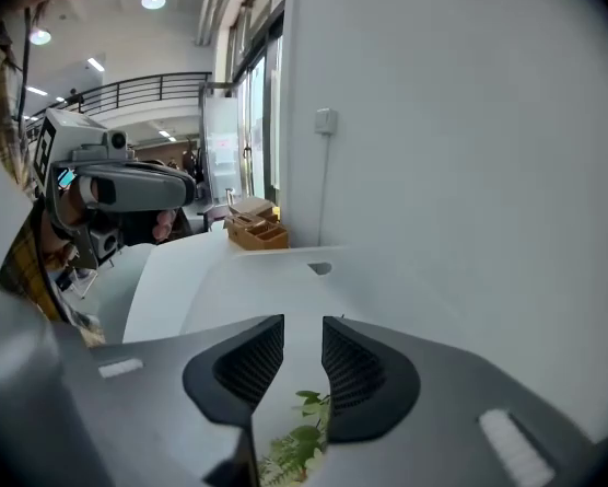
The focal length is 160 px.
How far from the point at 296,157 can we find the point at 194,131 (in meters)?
5.199

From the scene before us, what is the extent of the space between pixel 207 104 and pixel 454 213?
3.658m

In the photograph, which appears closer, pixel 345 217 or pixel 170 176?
pixel 170 176

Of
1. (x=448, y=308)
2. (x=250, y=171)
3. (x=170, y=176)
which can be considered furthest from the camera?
(x=250, y=171)

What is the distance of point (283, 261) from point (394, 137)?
21.16 inches

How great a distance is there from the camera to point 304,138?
0.679 metres

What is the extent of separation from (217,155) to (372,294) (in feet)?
11.150

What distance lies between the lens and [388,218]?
0.459 metres

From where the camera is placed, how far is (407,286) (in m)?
0.451

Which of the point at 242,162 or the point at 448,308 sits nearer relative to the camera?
the point at 448,308

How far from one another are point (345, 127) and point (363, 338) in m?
0.618

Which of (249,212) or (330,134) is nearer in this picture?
(330,134)

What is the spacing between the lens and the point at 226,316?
1.319 feet

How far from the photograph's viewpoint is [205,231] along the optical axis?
1.590m

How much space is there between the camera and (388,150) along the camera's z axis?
1.297ft

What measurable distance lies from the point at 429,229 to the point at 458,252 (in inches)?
3.66

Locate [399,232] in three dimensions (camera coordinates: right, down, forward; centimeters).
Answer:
(27.6, -3.0, 43.9)

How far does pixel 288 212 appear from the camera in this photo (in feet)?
3.183

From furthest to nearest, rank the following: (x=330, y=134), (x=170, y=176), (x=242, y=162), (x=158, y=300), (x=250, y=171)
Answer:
(x=242, y=162) → (x=250, y=171) → (x=330, y=134) → (x=158, y=300) → (x=170, y=176)

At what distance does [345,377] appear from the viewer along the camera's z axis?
80mm

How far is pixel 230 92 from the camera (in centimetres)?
234.6

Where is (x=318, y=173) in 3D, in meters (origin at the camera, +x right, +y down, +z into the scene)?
(0.062, -0.296, 0.667)

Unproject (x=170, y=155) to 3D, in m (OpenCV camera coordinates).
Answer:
(-4.077, -2.609, 3.868)
